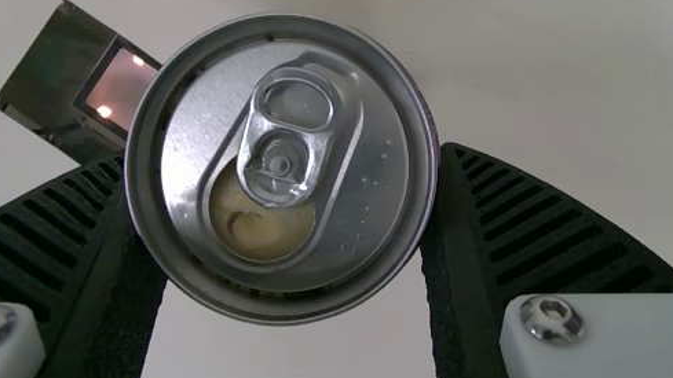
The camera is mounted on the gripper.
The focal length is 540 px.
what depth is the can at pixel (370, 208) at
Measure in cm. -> 9.7 cm
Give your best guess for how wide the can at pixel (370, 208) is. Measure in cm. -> 5.5 cm
